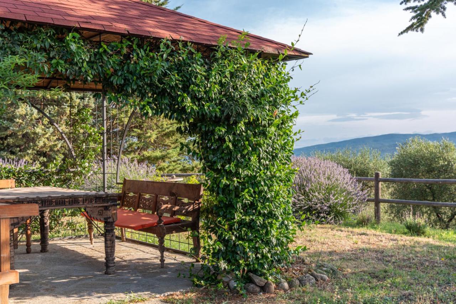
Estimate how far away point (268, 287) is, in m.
5.254
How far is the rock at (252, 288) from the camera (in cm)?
522.7
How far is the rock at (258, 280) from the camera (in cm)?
528.9
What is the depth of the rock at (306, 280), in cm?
554.3
